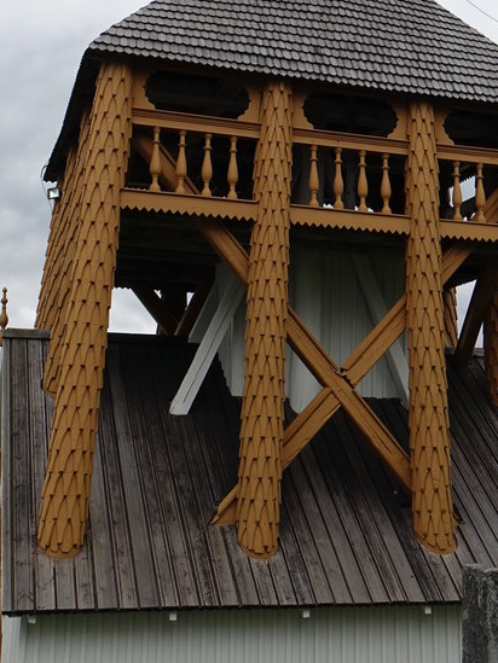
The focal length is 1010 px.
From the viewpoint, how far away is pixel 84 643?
1307 cm

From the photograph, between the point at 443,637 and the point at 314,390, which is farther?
the point at 314,390

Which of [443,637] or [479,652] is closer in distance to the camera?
[479,652]

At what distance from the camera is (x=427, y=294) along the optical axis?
14.7m

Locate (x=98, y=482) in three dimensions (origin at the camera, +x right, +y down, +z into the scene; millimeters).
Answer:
(-2042, 2022, 14416)

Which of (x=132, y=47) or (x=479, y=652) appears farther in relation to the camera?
(x=132, y=47)

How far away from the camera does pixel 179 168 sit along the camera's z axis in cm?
1390

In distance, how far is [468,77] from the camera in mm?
15368

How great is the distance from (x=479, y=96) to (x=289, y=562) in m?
7.42

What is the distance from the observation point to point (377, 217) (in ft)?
48.0

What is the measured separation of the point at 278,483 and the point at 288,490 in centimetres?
120

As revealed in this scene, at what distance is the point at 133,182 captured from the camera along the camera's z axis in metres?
17.2

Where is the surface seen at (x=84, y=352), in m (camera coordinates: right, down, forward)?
(-2.11, 0.24, 13.30)

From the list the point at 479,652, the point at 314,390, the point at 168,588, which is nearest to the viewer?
the point at 479,652

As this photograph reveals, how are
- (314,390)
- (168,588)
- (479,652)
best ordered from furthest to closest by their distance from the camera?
(314,390), (168,588), (479,652)

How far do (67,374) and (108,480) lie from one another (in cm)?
191

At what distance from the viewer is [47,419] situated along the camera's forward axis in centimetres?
1546

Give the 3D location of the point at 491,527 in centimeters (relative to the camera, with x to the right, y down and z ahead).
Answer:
(353, 281, 1500)

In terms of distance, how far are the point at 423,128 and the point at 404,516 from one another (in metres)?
5.74

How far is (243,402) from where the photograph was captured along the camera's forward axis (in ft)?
45.8

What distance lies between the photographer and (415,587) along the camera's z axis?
45.2ft

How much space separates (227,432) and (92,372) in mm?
3199

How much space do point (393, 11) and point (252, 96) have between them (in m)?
3.73
